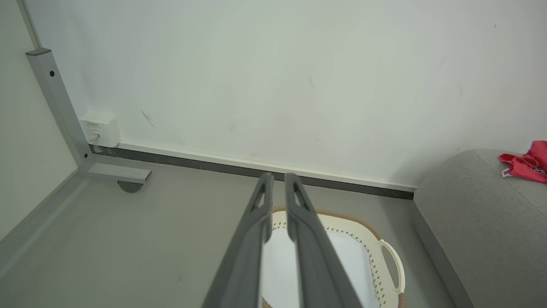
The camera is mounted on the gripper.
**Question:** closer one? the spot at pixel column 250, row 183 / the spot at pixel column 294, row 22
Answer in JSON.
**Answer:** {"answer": "spot at pixel column 294, row 22"}

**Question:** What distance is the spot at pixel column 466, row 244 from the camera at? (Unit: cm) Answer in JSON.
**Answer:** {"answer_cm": 48}

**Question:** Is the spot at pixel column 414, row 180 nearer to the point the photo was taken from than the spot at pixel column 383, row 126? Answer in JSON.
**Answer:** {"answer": false}

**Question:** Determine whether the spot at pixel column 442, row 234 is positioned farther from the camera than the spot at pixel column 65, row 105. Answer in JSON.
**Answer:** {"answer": true}

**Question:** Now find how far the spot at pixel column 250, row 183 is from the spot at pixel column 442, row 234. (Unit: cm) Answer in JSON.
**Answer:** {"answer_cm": 60}

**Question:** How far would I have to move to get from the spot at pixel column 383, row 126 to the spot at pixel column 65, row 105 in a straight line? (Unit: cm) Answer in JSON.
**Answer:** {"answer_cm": 87}

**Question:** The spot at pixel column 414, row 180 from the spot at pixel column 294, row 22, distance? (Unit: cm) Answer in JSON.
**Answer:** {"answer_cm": 70}

